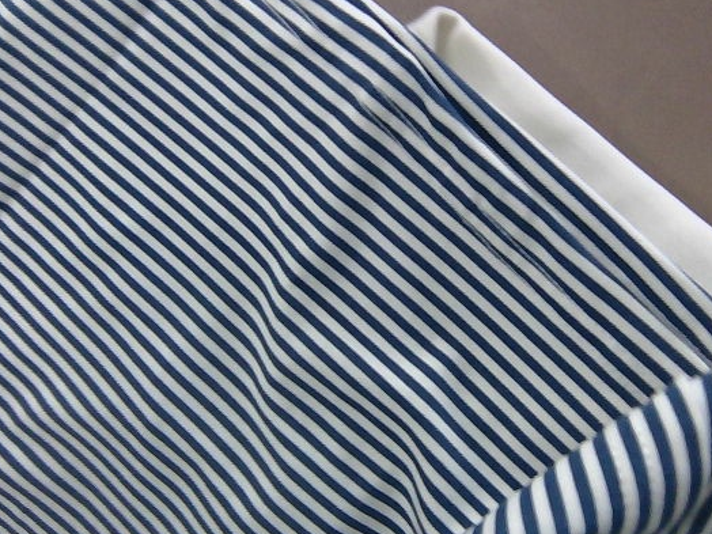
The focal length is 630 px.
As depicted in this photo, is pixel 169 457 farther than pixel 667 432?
Yes

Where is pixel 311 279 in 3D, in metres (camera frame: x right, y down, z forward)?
(-0.015, 0.004, 0.218)

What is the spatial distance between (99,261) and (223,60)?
0.287 feet

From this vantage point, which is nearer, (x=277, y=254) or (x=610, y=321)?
(x=610, y=321)

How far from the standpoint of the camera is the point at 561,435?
19.4 cm

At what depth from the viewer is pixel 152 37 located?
0.782ft

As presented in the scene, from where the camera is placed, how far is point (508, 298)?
0.662ft

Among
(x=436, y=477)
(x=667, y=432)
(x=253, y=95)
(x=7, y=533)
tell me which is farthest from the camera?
(x=7, y=533)

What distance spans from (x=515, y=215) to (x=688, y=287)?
0.056 meters

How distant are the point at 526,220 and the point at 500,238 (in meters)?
0.010

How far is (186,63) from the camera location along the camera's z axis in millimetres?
236

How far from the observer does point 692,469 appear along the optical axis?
0.176 metres

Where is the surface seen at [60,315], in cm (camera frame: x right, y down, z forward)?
(-11.3, 1.9, 24.5)

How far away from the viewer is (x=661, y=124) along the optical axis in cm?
19.1

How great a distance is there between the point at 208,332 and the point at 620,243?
0.144m

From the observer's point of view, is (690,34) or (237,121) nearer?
(690,34)

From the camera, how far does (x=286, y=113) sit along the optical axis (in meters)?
0.225

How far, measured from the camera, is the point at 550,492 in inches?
7.17

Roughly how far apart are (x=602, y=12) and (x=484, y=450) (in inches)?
5.65

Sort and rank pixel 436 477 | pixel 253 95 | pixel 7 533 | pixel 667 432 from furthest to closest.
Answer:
pixel 7 533
pixel 253 95
pixel 436 477
pixel 667 432

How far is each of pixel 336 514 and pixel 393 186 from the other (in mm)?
112

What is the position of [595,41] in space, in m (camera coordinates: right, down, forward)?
(0.075, -0.071, 0.196)

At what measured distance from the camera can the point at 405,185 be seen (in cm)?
21.2
